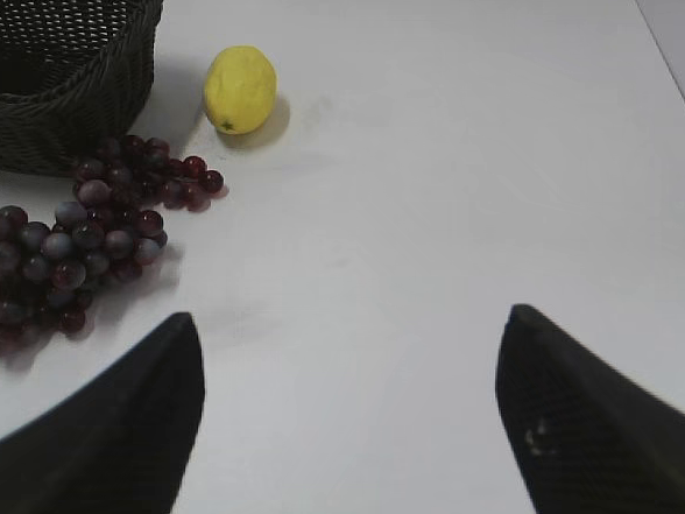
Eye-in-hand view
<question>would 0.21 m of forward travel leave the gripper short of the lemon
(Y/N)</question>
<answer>Y</answer>
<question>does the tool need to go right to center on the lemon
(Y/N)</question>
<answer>N</answer>
